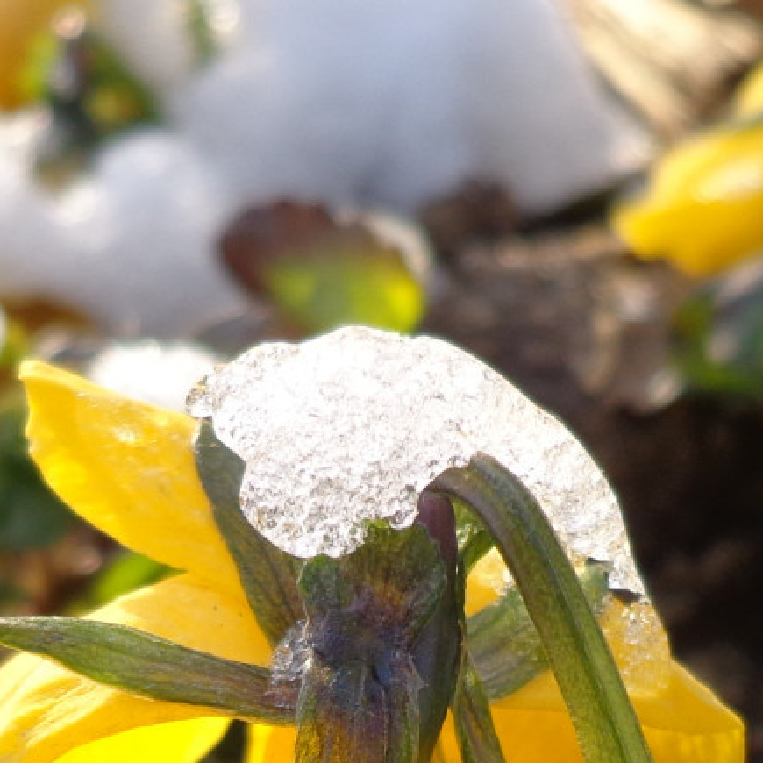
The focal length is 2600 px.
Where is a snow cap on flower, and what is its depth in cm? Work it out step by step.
Pixel: (393, 441)
Opposite edges: (192, 400), (616, 499)
Span in pixels = sqrt((616 - 192)**2 + (499 - 400)**2) = 435 px
Physical span ~ 2.4 cm
Distance from the camera = focal length * physical span / span in pixels = 2600 * 2.4 / 435 = 14.3 cm
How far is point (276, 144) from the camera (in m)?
0.296
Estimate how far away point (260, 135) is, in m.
0.295
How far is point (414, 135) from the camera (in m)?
0.303
